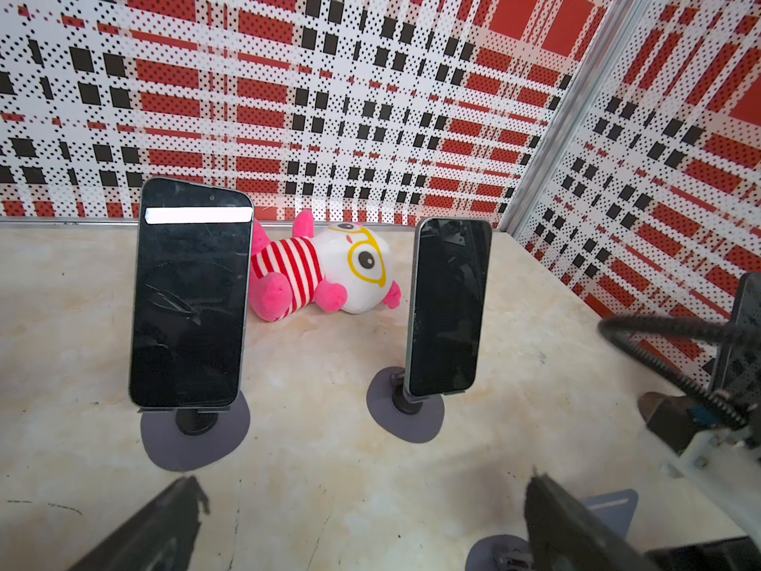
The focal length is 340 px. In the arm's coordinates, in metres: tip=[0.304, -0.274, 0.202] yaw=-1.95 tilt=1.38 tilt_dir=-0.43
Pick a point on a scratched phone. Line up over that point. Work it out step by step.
Scratched phone: pixel (188, 296)
Where the gripper would land: below the picture
Gap right in the picture ≈ -0.103 m
Gap up in the picture ≈ 0.148 m
Picture right, in the arm's axes = (cos(yaw), sin(yaw)) = (cos(-1.95), sin(-1.95)) = (-0.370, -0.929)
Picture up, in the arm's axes = (-sin(yaw), cos(yaw)) = (0.929, -0.370)
Move = gap right × picture right + gap up × picture up = -0.103 × (-0.370, -0.929) + 0.148 × (0.929, -0.370) = (0.176, 0.041) m
Goal = tip + move = (0.304, -0.274) + (0.176, 0.041) = (0.480, -0.233) m
Length of the move = √(0.176² + 0.041²) = 0.181 m
Lined up to begin with (within 0.02 m)? 0.181 ≥ 0.02, so no
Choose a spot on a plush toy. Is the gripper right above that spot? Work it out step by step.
Plush toy: pixel (325, 270)
Where the gripper would land: below the picture
Gap right in the picture ≈ -0.007 m
Gap up in the picture ≈ 0.289 m
Picture right, in the arm's axes = (cos(yaw), sin(yaw)) = (cos(-1.95), sin(-1.95)) = (-0.370, -0.929)
Picture up, in the arm's axes = (-sin(yaw), cos(yaw)) = (0.929, -0.370)
Move = gap right × picture right + gap up × picture up = -0.007 × (-0.370, -0.929) + 0.289 × (0.929, -0.370) = (0.271, -0.100) m
Goal = tip + move = (0.304, -0.274) + (0.271, -0.100) = (0.575, -0.374) m
Length of the move = √(0.271² + (-0.100)²) = 0.289 m
Lined up (within 0.02 m)? 0.289 ≥ 0.02, so no
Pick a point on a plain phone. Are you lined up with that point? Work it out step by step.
Plain phone: pixel (447, 306)
Where the gripper would land: below the picture
Gap right in the picture ≈ 0.095 m
Gap up in the picture ≈ 0.185 m
Picture right, in the arm's axes = (cos(yaw), sin(yaw)) = (cos(-1.95), sin(-1.95)) = (-0.370, -0.929)
Picture up, in the arm's axes = (-sin(yaw), cos(yaw)) = (0.929, -0.370)
Move = gap right × picture right + gap up × picture up = 0.095 × (-0.370, -0.929) + 0.185 × (0.929, -0.370) = (0.137, -0.157) m
Goal = tip + move = (0.304, -0.274) + (0.137, -0.157) = (0.441, -0.431) m
Length of the move = √(0.137² + (-0.157)²) = 0.208 m
Lined up (within 0.02 m)? 0.208 ≥ 0.02, so no
